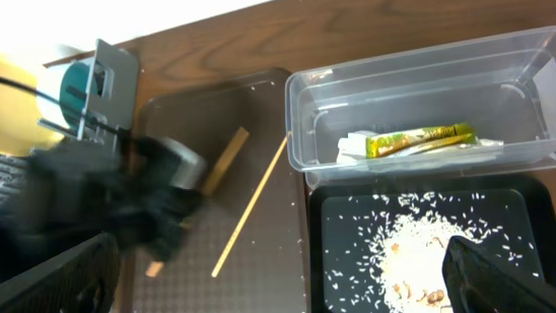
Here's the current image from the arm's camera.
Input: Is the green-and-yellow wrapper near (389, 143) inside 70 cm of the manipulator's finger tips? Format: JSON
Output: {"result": true}
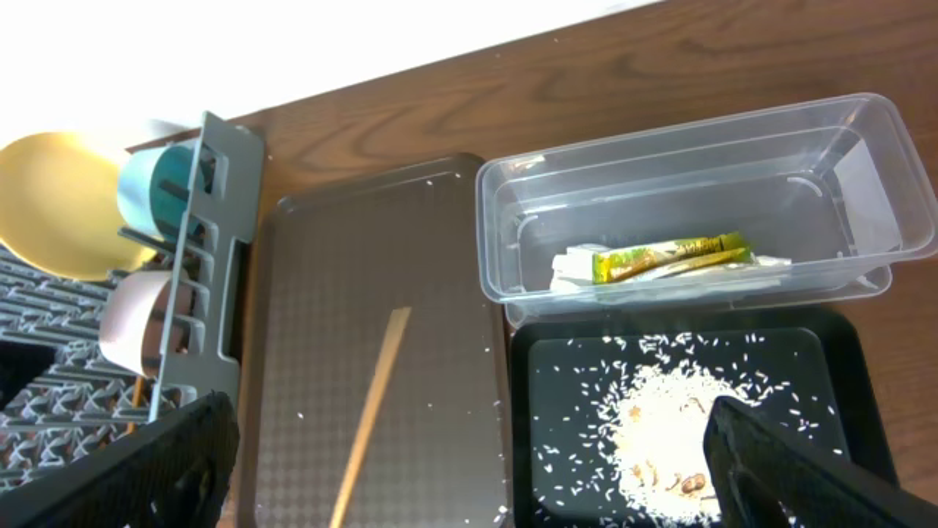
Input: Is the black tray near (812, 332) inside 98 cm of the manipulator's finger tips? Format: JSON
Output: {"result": true}
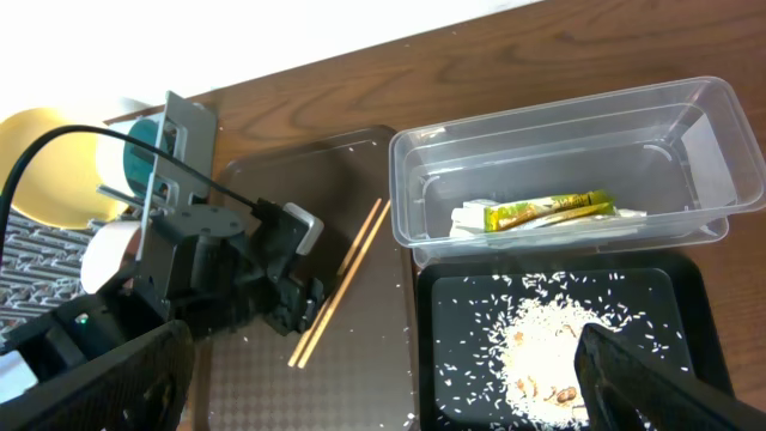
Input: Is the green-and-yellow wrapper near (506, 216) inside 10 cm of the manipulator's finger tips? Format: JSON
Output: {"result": false}
